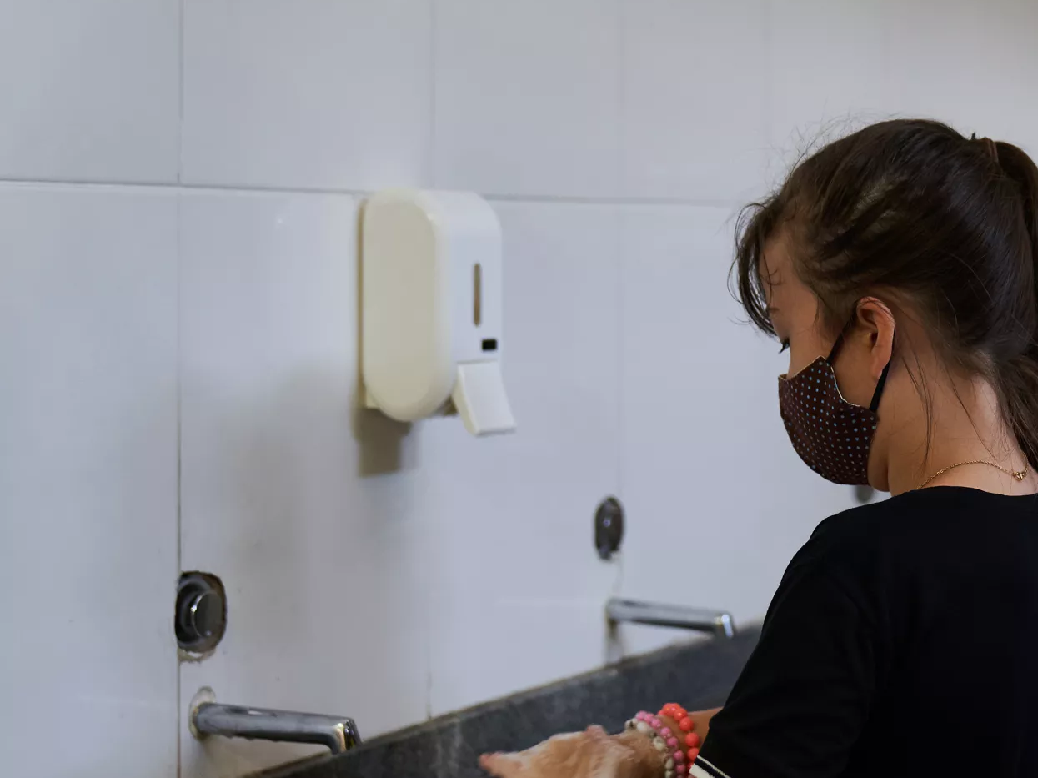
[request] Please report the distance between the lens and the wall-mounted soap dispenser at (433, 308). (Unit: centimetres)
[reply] about 192.7 cm
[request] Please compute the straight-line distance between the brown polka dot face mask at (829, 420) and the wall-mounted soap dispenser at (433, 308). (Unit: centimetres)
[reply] about 41.1 cm
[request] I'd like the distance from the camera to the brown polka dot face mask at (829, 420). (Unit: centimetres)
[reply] about 166.4 cm
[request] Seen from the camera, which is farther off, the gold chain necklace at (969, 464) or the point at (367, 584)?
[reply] the point at (367, 584)
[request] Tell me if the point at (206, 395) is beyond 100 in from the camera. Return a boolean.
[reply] false
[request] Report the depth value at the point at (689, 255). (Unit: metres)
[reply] about 2.350 m
